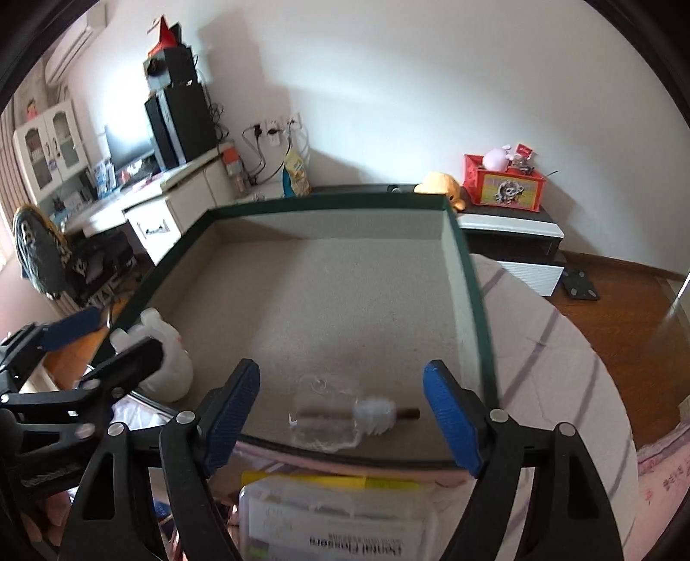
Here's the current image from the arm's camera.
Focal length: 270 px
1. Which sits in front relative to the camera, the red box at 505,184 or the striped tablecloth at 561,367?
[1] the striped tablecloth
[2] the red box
1
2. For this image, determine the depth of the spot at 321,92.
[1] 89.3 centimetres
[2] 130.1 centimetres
1
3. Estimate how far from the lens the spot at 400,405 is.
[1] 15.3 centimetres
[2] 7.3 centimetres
1
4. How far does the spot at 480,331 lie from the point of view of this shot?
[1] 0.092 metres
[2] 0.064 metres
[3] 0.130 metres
3
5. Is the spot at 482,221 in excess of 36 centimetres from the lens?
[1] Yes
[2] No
1
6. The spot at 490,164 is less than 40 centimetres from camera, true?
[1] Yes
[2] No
2
